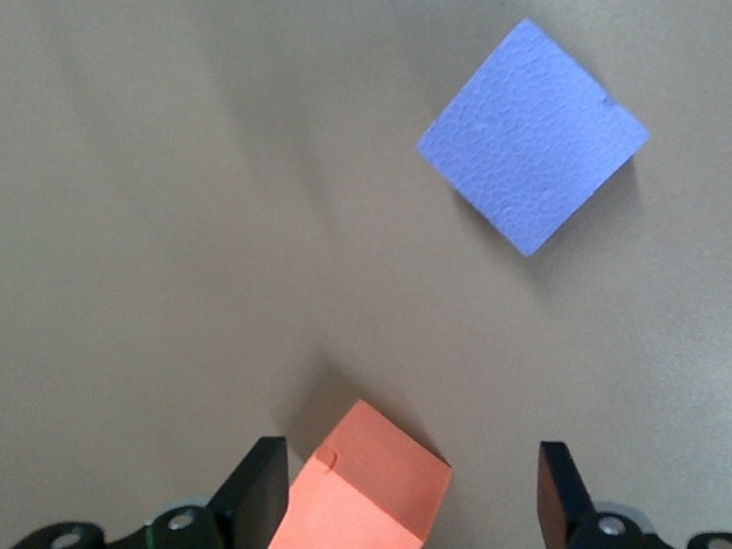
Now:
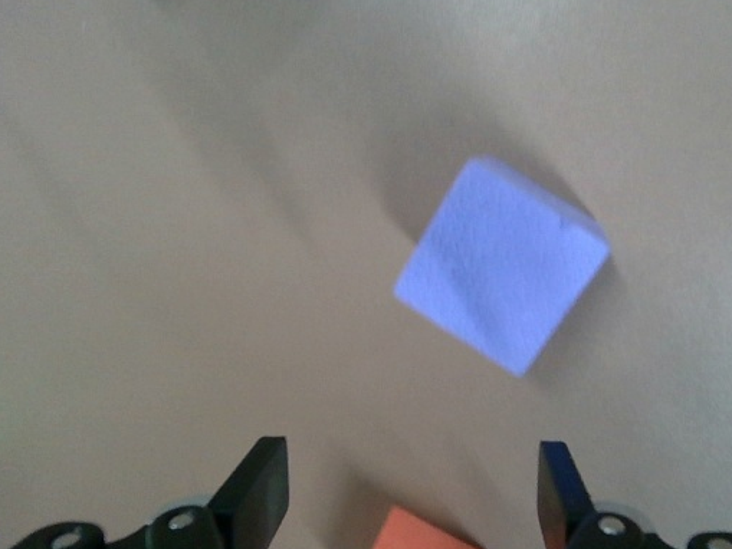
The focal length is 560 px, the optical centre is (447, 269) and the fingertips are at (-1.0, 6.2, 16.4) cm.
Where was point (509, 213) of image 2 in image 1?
[553, 81]
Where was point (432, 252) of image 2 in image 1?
[462, 113]
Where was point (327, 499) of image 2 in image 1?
[293, 382]
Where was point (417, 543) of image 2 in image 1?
[378, 436]
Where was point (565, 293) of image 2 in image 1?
[596, 175]
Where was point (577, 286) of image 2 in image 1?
[610, 168]
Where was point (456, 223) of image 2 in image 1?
[493, 85]
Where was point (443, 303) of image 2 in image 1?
[464, 169]
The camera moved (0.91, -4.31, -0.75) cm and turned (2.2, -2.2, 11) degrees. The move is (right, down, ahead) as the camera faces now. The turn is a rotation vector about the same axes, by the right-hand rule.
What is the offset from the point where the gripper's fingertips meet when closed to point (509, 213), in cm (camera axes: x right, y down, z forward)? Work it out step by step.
Match in image 1: (553, 81)
Lens distortion: small
Without the rotation = (553, 81) rotated by (-2.2, 2.2, -11) degrees = (538, 85)
Disparity in y = 85 - 213 = -128 px
Pixels from centre = 85 - 269 = -184 px
Depth = (focal length × move down - pixels from centre × move ahead) / disparity = (560 × (-4.31) - (-184) × (-0.75)) / (-128) = (-2413.6 - 138) / (-128) = -2551.6 / (-128) = 19.9 cm
Right of the camera = (x - centre x) × depth / focal length = (509 - 447) × 19.9 / 560 = 2.2 cm
Down from the camera = (y - centre y) × depth / focal length = (213 - 269) × 19.9 / 560 = -2.0 cm
Offset = (right, down, depth) - fingertips = (2.2, -2.0, 19.9) - (-1.0, 6.2, 16.4) = (3.2, -8.2, 3.5) cm
Would closing now pinch that exact spot? no
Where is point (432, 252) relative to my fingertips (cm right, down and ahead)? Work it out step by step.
Match in image 1: (462, 113)
Lens distortion: small
Without the rotation = (462, 113) rotated by (-2.2, 2.2, -11) degrees = (455, 134)
Disparity in y = 134 - 252 = -118 px
Pixels from centre = 134 - 269 = -135 px
Depth = (focal length × move down - pixels from centre × move ahead) / disparity = (560 × (-4.31) - (-135) × (-0.75)) / (-118) = (-2413.6 - 101.25) / (-118) = -2514.85 / (-118) = 21.3 cm
Right of the camera = (x - centre x) × depth / focal length = (432 - 447) × 21.3 / 560 = -0.6 cm
Down from the camera = (y - centre y) × depth / focal length = (252 - 269) × 21.3 / 560 = -0.6 cm
Offset = (right, down, depth) - fingertips = (-0.6, -0.6, 21.3) - (-1.0, 6.2, 16.4) = (0.4, -6.8, 4.9) cm
Would closing now pinch that exact spot? no
